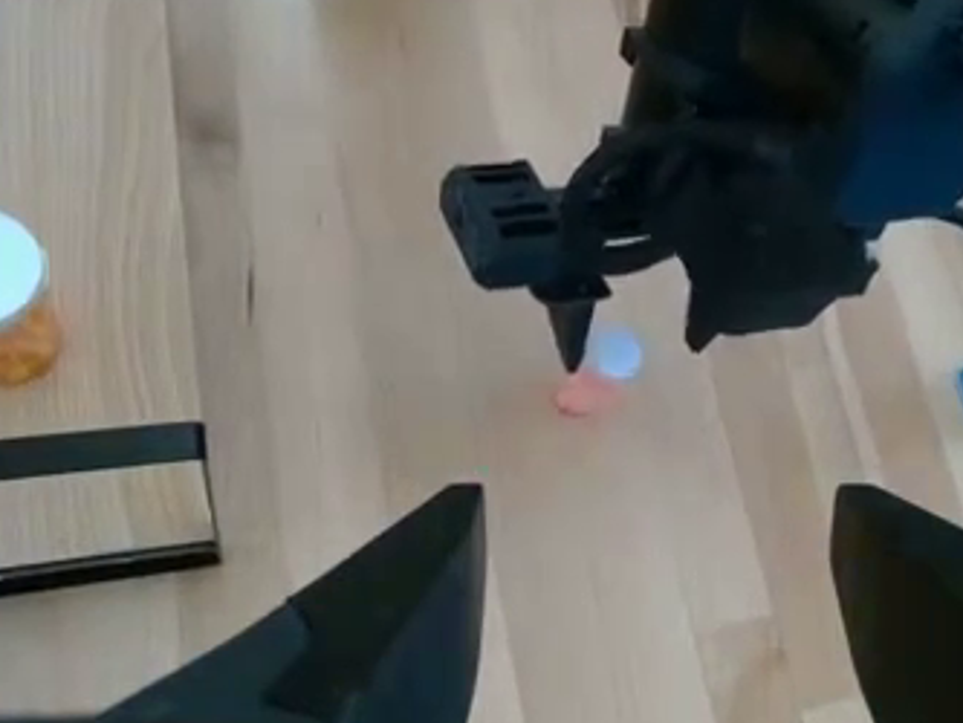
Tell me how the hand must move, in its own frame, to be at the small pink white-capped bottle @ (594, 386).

Right 5 millimeters / down 109 millimeters / forward 323 millimeters.

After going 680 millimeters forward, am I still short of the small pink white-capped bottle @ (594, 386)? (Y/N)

N.

